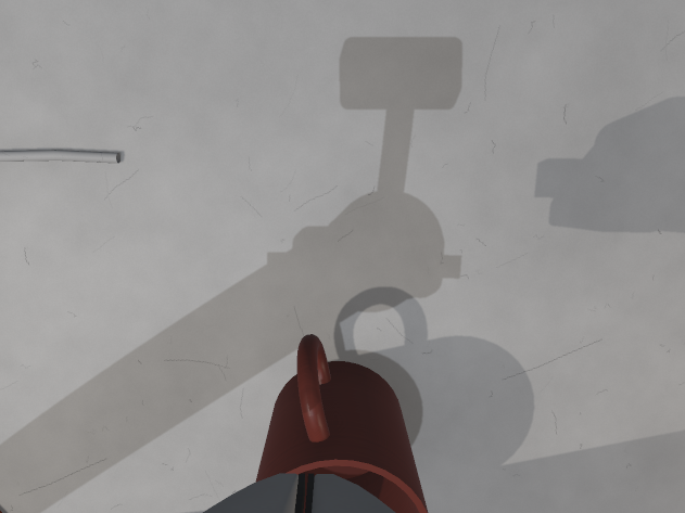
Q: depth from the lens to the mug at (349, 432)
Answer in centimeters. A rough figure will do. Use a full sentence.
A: The mug at (349, 432) lies at roughly 23 cm from the camera.
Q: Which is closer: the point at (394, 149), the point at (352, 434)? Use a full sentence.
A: When the point at (394, 149) and the point at (352, 434) are compared by distance to the camera, the closer is the point at (352, 434).
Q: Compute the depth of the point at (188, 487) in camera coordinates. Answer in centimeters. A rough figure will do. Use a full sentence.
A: The camera is separated from the point at (188, 487) by 32 cm.
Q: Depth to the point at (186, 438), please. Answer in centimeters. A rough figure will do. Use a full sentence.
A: From where the picture was taken, the point at (186, 438) is about 32 cm away.
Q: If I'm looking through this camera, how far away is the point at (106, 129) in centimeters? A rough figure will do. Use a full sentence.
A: The point at (106, 129) lies at roughly 28 cm from the camera.
